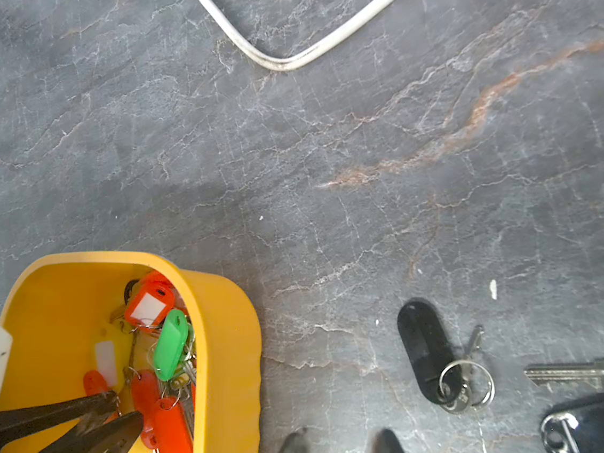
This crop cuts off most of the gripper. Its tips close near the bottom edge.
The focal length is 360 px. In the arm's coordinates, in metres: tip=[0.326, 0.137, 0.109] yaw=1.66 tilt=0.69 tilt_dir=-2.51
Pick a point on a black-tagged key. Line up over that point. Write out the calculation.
Black-tagged key: pixel (426, 349)
Where the gripper would land: (417, 362)
Offset right in the picture ≈ 0.005 m
Offset up in the picture ≈ 0.007 m
Picture right, in the arm's axes = (cos(yaw), sin(yaw)) = (cos(1.66), sin(1.66)) = (-0.089, 0.996)
Picture up, in the arm's axes = (-sin(yaw), cos(yaw)) = (-0.996, -0.089)
Move = offset right × picture right + offset up × picture up = 0.005 × (-0.089, 0.996) + 0.007 × (-0.996, -0.089) = (-0.007, 0.004) m
New position = tip + move = (0.326, 0.137) + (-0.007, 0.004) = (0.319, 0.141) m
Length of the move = √((-0.007)² + 0.004²) = 0.008 m
Lined up before the move (within 0.02 m)? 0.008 < 0.02, so yes
